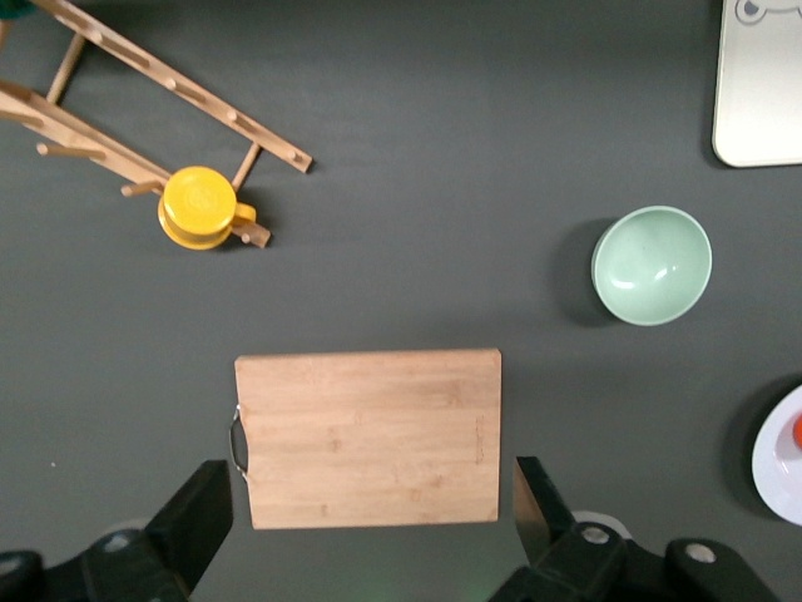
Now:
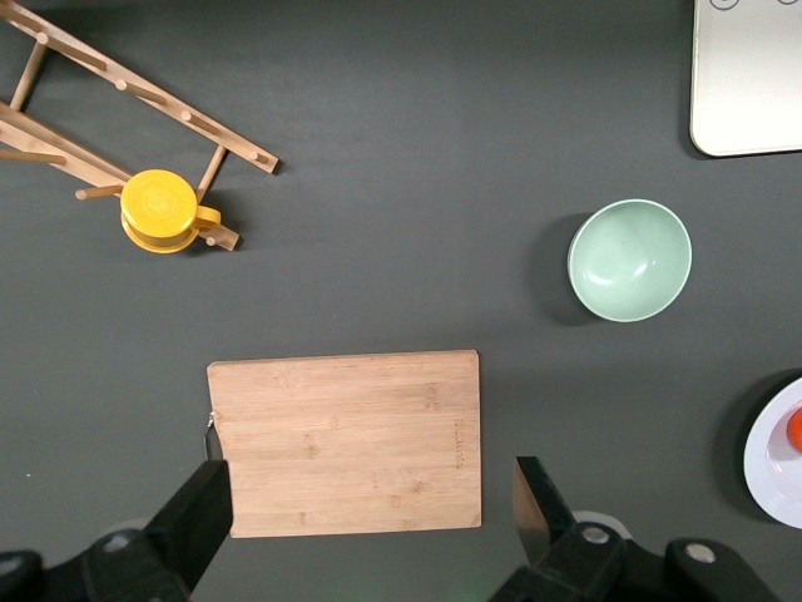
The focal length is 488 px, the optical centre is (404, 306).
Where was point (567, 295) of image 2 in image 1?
[588, 297]
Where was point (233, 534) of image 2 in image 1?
[255, 526]
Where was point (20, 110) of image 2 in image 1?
[56, 104]
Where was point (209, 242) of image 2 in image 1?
[245, 239]
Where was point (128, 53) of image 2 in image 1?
[166, 49]
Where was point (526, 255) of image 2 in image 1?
[551, 258]
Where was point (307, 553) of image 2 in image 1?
[327, 544]
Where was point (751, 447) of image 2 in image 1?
[759, 447]
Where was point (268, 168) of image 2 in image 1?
[302, 167]
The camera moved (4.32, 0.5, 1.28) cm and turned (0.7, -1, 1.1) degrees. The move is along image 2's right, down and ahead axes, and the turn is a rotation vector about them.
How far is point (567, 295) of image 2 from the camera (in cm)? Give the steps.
Match in image 1: (588, 297)
Lens distortion: small
Without the rotation = (588, 297) rotated by (-0.7, 1, -1.1) degrees = (598, 299)
Shift in x = 598 − 567 = 31 px
Pixels from centre = 598 − 404 = 194 px
Depth = (focal length × move right − pixels from centre × move ahead) ÷ shift = (488 × 4.32 − 194 × 1.28) ÷ 31 = (2108.16 − 248.32) ÷ 31 = 1859.84 ÷ 31 = 60.0 cm
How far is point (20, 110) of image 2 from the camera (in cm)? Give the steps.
Match in image 1: (56, 104)
Lens distortion: small
Without the rotation = (56, 104) rotated by (-0.7, 1, -1.1) degrees = (67, 120)
Shift in x = 67 − 20 = 47 px
Pixels from centre = 67 − 404 = -337 px
Depth = (focal length × move right − pixels from centre × move ahead) ÷ shift = (488 × 4.32 − (-337) × 1.28) ÷ 47 = (2108.16 − (-431.36)) ÷ 47 = 2539.52 ÷ 47 = 54.0 cm
